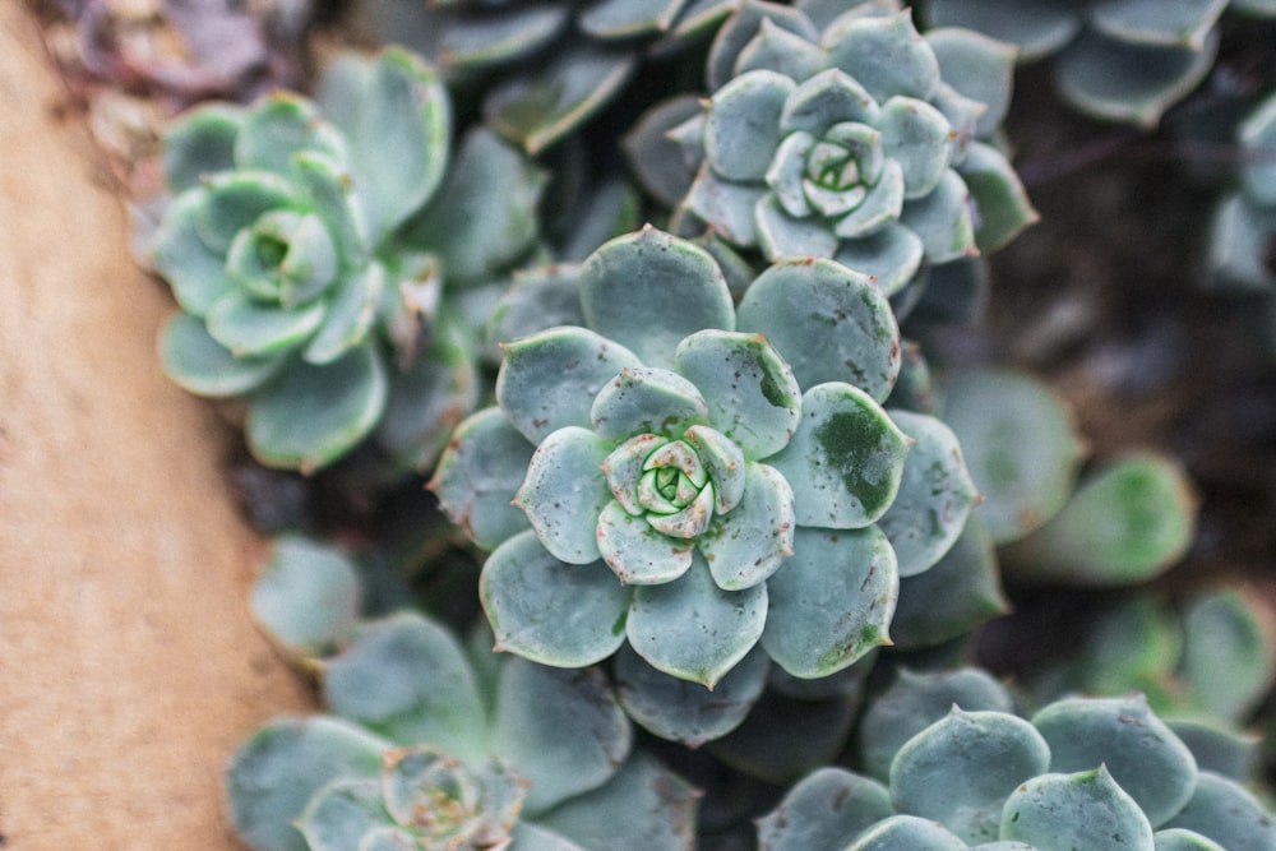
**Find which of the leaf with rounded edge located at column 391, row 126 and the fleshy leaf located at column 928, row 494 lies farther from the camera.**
Comparing the fleshy leaf located at column 928, row 494 and the leaf with rounded edge located at column 391, row 126, the more distant object is the leaf with rounded edge.

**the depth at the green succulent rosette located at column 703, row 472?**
From where the picture was taken, the green succulent rosette located at column 703, row 472 is about 28.3 cm away.

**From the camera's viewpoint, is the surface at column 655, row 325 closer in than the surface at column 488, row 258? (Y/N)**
Y

